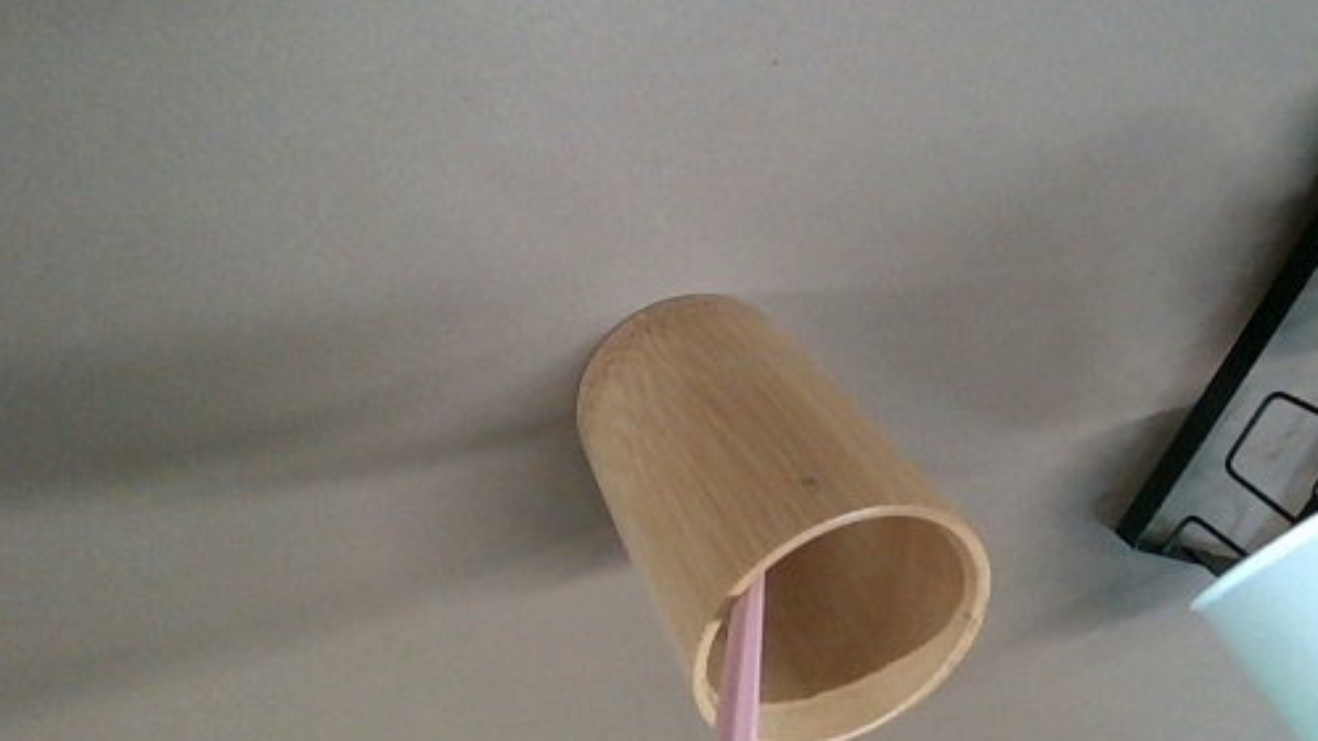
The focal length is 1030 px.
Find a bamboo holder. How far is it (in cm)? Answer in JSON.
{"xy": [742, 469], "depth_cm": 25.7}
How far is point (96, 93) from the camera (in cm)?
24.3
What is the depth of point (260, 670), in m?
0.34
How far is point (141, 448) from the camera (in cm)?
29.0
